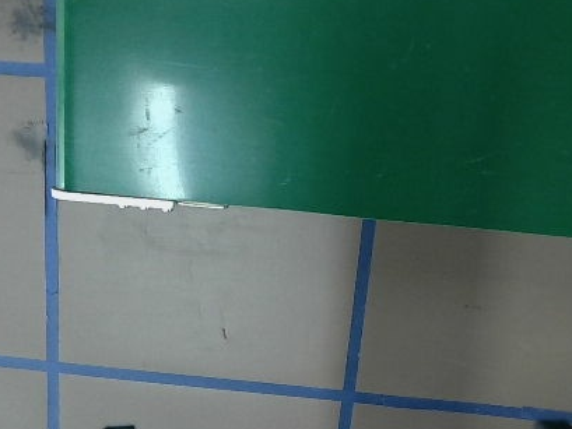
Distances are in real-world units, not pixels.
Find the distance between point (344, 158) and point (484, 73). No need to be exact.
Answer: Roughly 10cm
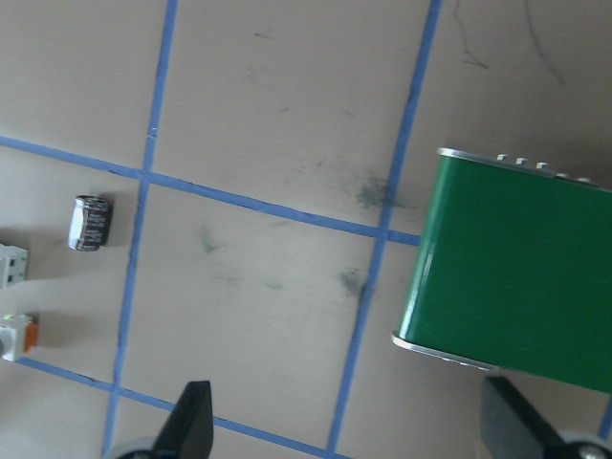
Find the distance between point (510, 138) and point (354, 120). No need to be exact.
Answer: Roughly 14cm
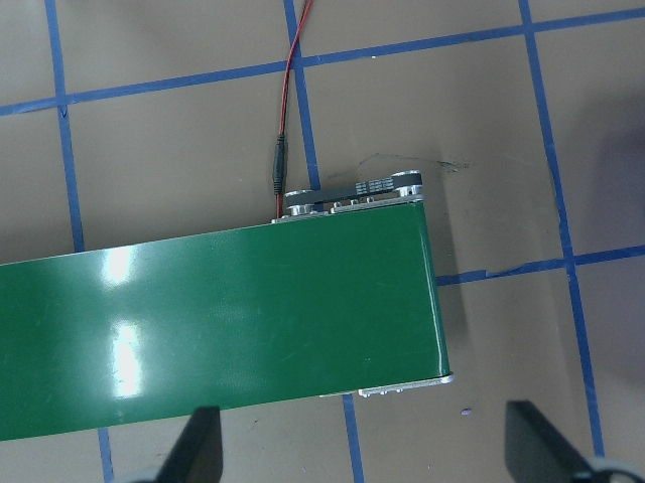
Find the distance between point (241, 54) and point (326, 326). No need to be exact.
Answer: Roughly 29cm
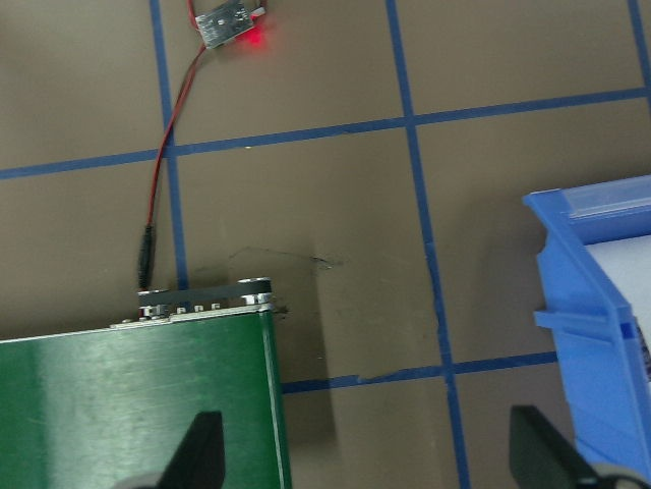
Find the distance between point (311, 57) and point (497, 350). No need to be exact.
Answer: Roughly 34cm
